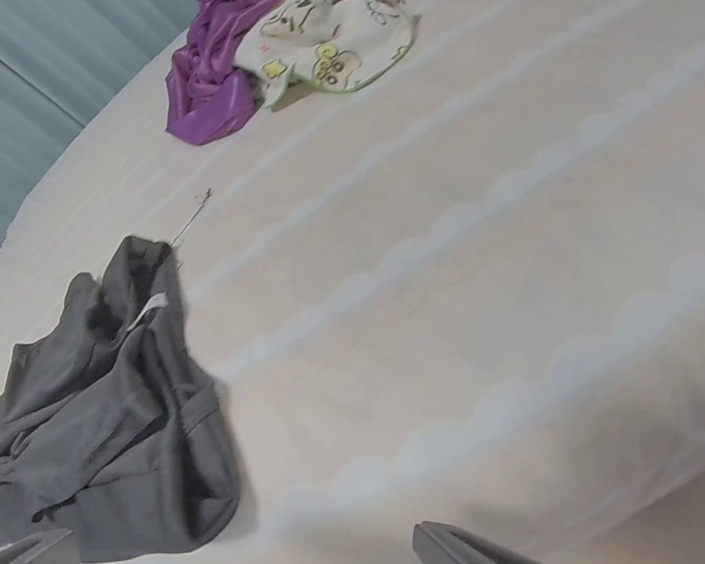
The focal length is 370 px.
The camera is separated from the spot at column 143, row 211 by 34.1 centimeters.
The distance between the lens and the spot at column 331, row 497 is 12.6 centimeters.
Measured in 3D, the distance from the spot at column 464, row 133 to the spot at column 143, row 211 is 30.3 centimeters.
Looking at the spot at column 336, row 411 and the spot at column 464, row 133, the camera sits closer to the spot at column 336, row 411.
The spot at column 158, row 99 sits 60.2 centimeters from the camera.
The distance separating the spot at column 412, row 98 and the spot at column 158, row 99 is roughly 57.3 centimeters.
The spot at column 207, row 130 appears at a camera distance of 33.9 centimeters.
